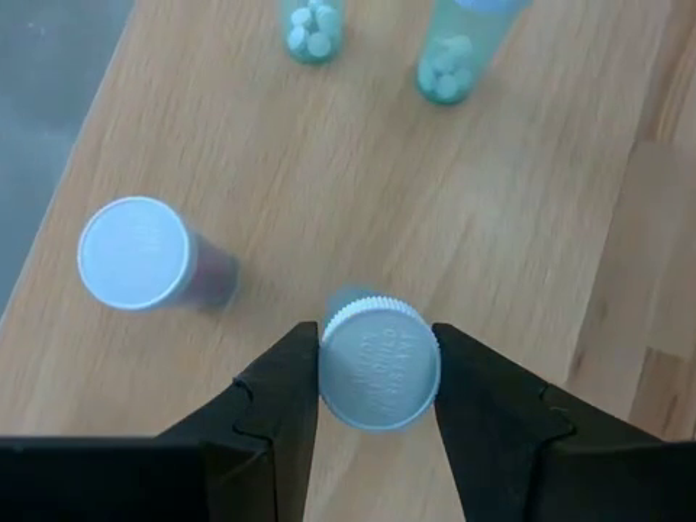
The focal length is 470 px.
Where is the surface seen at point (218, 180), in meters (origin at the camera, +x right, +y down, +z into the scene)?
(-0.047, -0.029, 0.170)

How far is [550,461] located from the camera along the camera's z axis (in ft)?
0.193

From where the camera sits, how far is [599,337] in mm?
309

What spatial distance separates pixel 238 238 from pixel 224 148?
0.111ft

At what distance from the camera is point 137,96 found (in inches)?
6.81

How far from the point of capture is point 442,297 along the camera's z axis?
0.166 meters

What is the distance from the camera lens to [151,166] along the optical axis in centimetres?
17.0

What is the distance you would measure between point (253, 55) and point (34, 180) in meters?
1.223

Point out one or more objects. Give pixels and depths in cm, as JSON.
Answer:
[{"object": "red bottle", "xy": [141, 258], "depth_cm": 10.6}, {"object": "blue bottle", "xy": [379, 360], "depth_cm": 9.3}]

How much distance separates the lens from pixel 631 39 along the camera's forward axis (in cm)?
17.7

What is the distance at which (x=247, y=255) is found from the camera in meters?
0.167

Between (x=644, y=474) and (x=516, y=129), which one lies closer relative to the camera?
(x=644, y=474)

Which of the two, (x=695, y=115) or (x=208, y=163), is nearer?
(x=208, y=163)

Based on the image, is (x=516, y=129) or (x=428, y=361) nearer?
(x=428, y=361)

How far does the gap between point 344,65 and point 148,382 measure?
13.4 centimetres

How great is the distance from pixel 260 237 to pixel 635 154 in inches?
11.16

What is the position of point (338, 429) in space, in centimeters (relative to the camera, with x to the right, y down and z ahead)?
(-0.3, 5.8, 16.0)

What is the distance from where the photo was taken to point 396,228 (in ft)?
0.553
